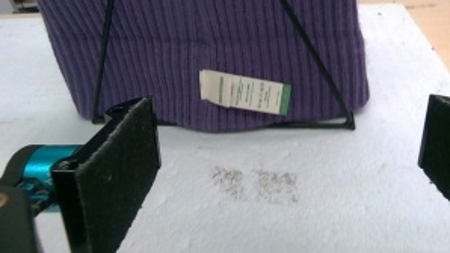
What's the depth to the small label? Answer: I'd say 21.0 centimetres.
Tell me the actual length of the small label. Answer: It comes to about 5.9 centimetres.
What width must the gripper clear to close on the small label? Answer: The small label: about 2.0 centimetres.
